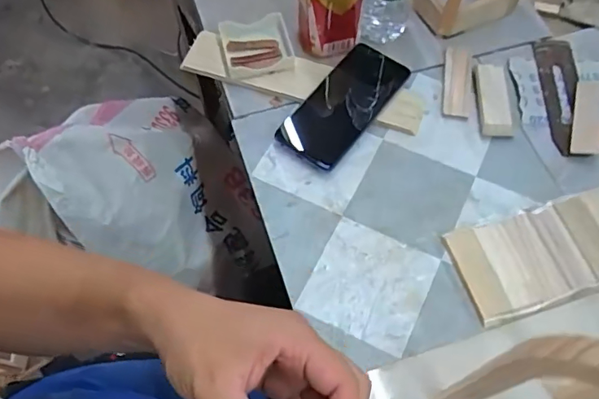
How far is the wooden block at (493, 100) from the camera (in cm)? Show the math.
Edge pixels: (489, 63), (498, 138)
Actual span ~ 8.4 cm
Apparent span = sqrt((498 - 489)**2 + (138 - 63)**2) = 76 px
Focal length ~ 490 px
Depth = focal length * actual span / apparent span = 490 * 8.4 / 76 = 54.2 cm
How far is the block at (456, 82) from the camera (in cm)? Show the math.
Edge pixels: (458, 47), (455, 119)
Actual span ~ 8.2 cm
Apparent span = sqrt((458 - 455)**2 + (119 - 47)**2) = 72 px
Depth = focal length * actual span / apparent span = 490 * 8.2 / 72 = 55.8 cm
